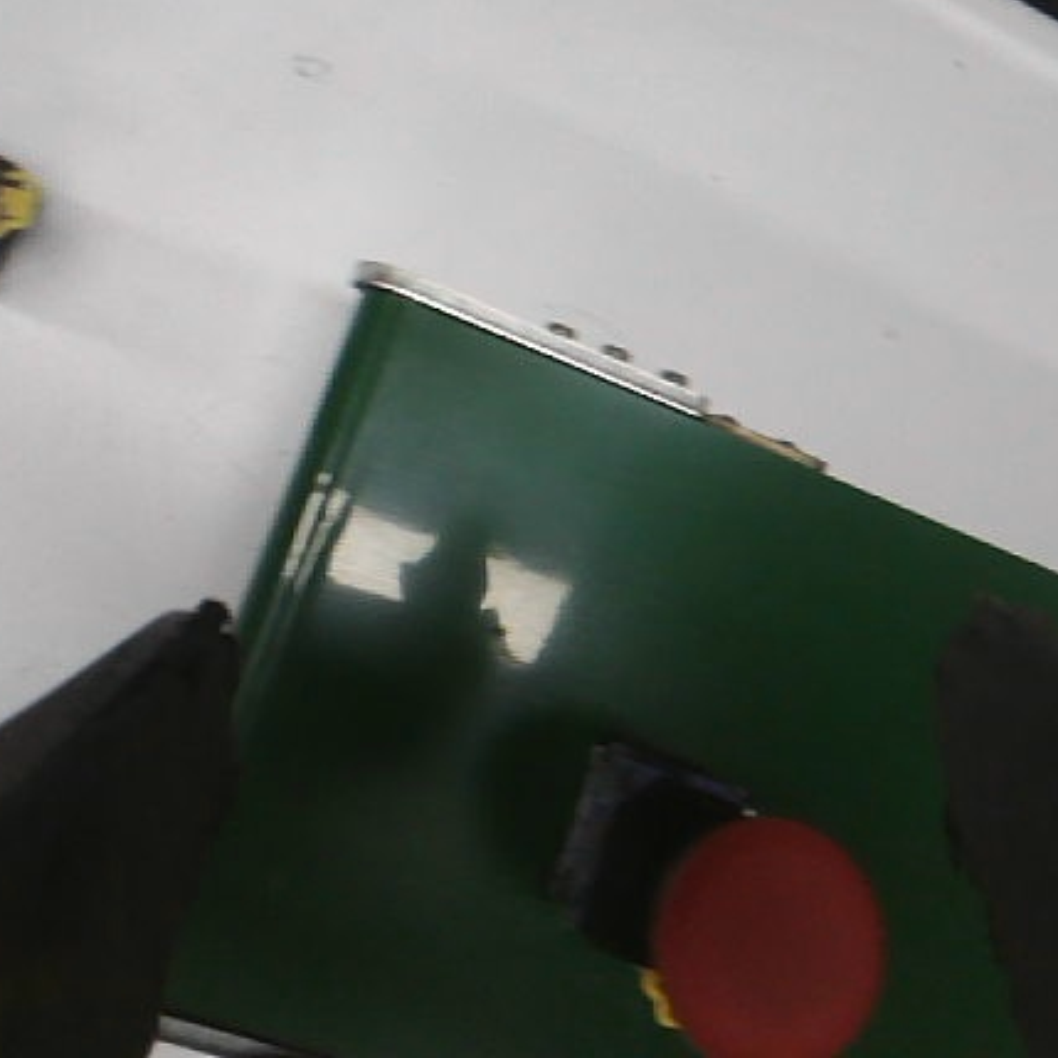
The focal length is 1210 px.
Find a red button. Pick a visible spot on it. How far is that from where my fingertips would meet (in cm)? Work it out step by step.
Where the fingertips would meet: pixel (591, 761), depth: about 11.6 cm
Red button: pixel (768, 923), depth: about 16.3 cm
Forward = object depth - fingertip depth = 16.3 - 11.6 = 4.7 cm
Right of the fingertips: about 2.3 cm
Down from the fingertips: about 3.5 cm
Distance = sqrt(forward^2 + right^2 + down^2) = sqrt(4.7^2 + 2.3^2 + 3.5^2) = 6.3 cm
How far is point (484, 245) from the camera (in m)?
0.33
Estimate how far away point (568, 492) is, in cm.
26.5
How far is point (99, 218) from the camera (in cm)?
30.6
